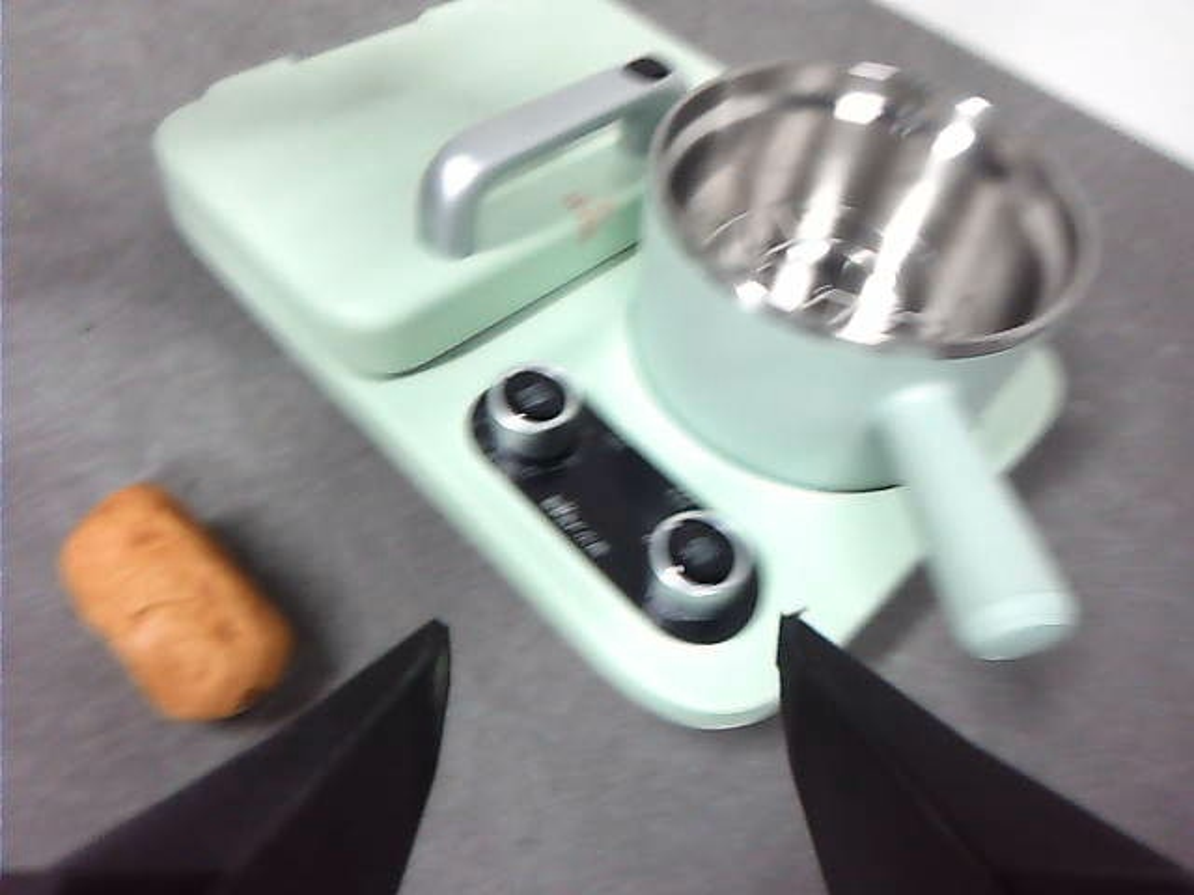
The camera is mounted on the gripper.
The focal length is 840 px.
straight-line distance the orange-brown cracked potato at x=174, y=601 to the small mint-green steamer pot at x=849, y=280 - 29 cm.
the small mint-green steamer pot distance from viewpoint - 36 cm.
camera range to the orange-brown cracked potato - 28 cm.
